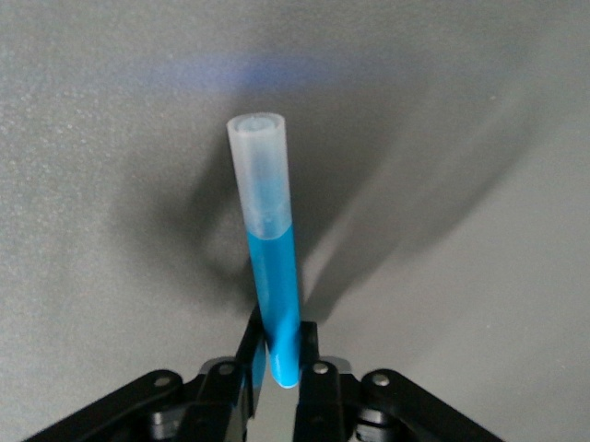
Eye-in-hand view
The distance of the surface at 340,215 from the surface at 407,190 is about 27 millimetres.
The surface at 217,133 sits 102 millimetres from the camera.
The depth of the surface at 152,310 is 137 millimetres.
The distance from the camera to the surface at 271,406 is 207 millimetres.
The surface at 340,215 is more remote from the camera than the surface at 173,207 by 20 millimetres.
